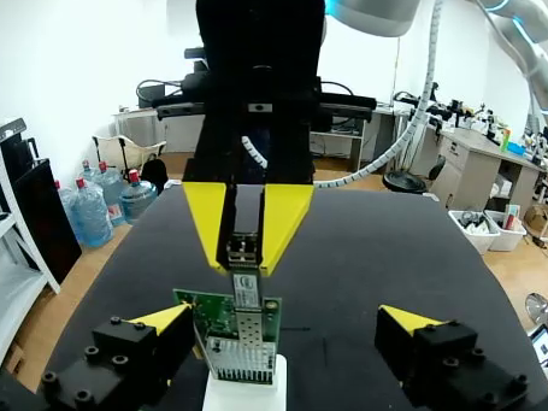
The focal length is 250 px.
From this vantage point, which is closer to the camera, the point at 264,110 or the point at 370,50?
the point at 264,110

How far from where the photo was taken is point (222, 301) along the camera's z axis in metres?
0.14

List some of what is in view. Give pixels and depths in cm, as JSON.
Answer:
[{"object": "optical module", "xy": [243, 254], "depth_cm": 10.8}]

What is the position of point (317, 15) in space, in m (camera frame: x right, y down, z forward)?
(0.021, -0.097, 0.101)

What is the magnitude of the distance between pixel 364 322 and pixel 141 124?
3.22 m

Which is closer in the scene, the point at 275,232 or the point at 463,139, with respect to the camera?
the point at 275,232

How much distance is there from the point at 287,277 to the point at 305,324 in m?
0.08

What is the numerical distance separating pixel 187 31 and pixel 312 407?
3.22 metres

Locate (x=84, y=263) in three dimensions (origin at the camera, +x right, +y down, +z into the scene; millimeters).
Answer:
(-1269, 367, 1314)

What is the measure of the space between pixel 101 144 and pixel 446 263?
2.25m

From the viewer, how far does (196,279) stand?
345mm

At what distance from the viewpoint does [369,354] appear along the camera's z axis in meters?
0.24

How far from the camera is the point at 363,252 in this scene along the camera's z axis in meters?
0.40

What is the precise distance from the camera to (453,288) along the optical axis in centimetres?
31.3

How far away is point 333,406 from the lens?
0.19 metres

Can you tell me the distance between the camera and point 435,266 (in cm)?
36.0

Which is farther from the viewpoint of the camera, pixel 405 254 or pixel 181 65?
pixel 181 65

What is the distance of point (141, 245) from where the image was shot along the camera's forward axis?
0.40m
